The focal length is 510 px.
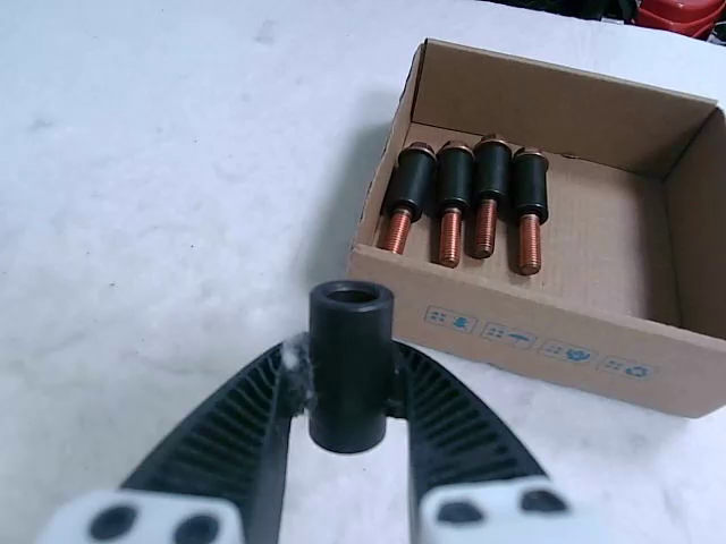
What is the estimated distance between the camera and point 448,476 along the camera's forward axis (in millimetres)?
86

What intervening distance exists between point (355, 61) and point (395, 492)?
24.5 centimetres

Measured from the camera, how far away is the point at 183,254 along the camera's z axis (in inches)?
8.98

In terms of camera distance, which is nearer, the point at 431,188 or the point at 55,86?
the point at 431,188

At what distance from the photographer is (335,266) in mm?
228

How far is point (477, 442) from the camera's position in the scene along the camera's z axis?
0.09 metres

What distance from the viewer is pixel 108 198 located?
24.4 cm

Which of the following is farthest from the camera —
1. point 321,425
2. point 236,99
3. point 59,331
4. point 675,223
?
point 236,99

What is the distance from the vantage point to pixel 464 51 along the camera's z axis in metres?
0.24

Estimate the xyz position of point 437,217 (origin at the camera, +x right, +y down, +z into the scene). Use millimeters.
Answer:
(30, -26, 238)

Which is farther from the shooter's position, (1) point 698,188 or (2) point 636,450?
(1) point 698,188

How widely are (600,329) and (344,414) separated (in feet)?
0.31

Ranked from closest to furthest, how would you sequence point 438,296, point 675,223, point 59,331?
point 438,296
point 59,331
point 675,223

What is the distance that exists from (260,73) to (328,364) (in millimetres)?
236

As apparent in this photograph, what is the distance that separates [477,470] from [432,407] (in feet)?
0.07

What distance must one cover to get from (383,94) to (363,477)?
21.0 cm

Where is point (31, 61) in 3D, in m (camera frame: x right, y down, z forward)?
(-0.202, -0.125, 0.301)

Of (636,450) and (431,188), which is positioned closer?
(636,450)

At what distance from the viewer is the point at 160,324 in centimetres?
20.9

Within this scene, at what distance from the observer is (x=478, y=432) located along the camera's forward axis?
0.10 meters

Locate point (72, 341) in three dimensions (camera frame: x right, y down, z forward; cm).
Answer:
(-11.9, 2.7, 20.2)

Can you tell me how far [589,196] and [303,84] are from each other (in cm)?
17.0

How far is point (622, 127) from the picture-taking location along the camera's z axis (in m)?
0.25
